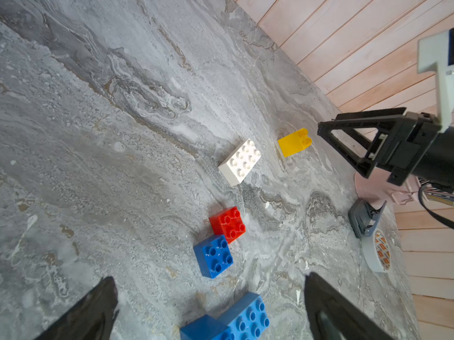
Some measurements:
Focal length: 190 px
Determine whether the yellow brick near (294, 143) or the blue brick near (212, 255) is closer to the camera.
the blue brick
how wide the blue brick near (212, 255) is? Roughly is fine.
36 mm
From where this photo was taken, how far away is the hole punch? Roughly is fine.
428 mm
